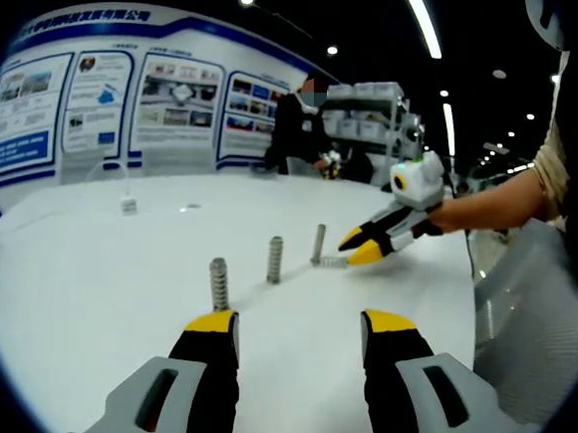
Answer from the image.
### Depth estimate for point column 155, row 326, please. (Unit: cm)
Somewhere near 14.3 cm.

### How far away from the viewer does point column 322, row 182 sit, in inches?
Roughly 52.7 in from the viewpoint.

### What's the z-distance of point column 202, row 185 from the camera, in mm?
Roughly 766 mm.

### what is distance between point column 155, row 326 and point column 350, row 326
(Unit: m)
Approximately 0.184 m.

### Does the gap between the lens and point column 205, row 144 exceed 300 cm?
No.

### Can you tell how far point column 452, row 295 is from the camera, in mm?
I'd say 229 mm.

